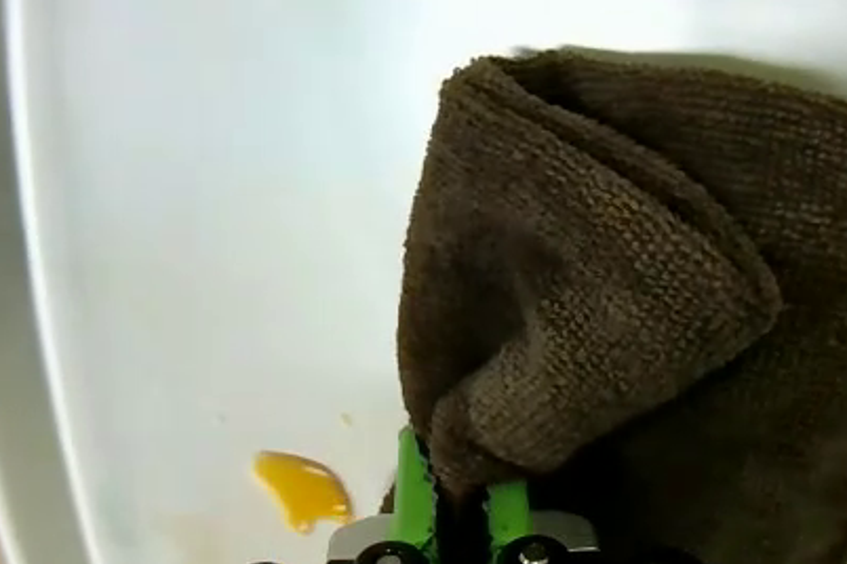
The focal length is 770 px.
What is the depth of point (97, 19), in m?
0.19
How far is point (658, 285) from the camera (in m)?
0.11
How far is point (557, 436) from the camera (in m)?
0.11
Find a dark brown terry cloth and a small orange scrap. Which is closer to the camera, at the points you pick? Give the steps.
Dark brown terry cloth: pixel (685, 293), depth ≈ 10.5 cm
Small orange scrap: pixel (300, 489), depth ≈ 20.5 cm
Depths: 10.5 < 20.5
Answer: dark brown terry cloth
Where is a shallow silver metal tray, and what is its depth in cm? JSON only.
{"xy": [178, 41], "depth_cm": 17.9}
